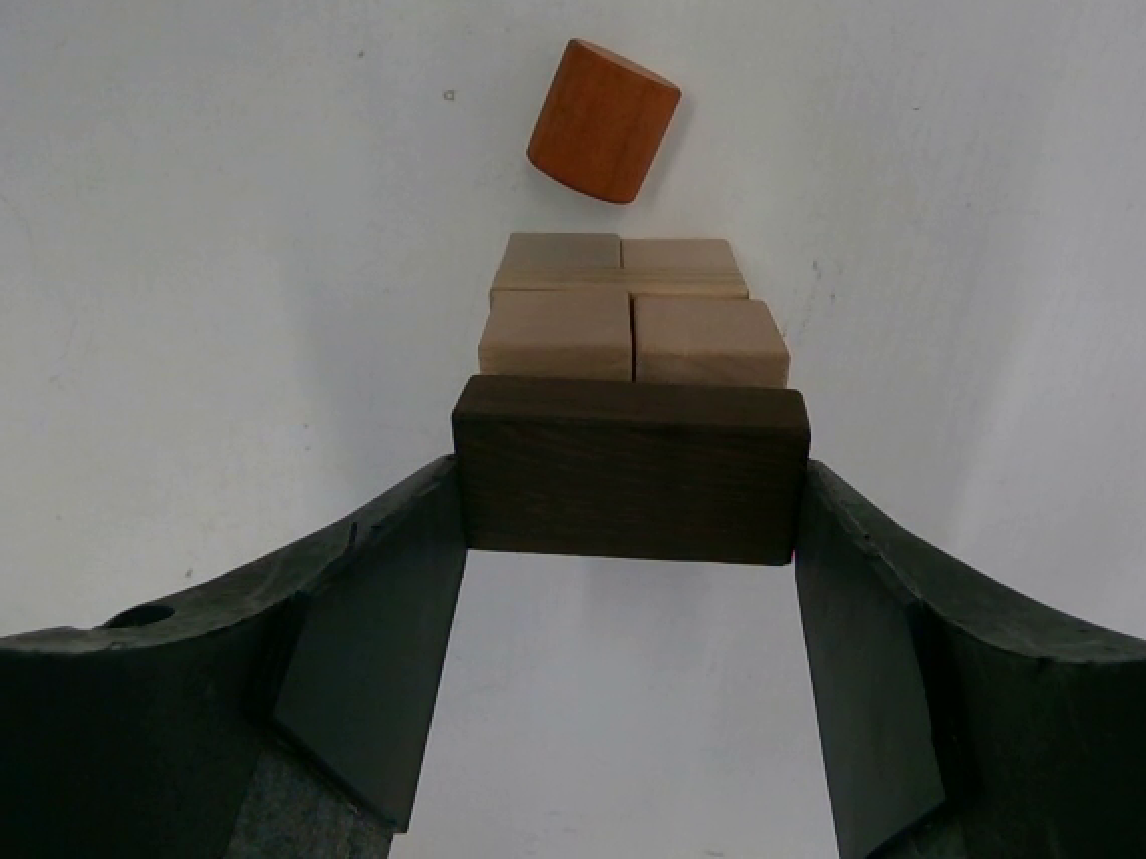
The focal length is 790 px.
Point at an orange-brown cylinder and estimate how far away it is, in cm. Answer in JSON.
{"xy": [605, 121], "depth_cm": 17.9}
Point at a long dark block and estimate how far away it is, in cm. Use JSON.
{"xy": [631, 468], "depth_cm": 13.8}
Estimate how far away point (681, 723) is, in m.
0.31
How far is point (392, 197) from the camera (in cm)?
21.2
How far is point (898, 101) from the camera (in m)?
0.21
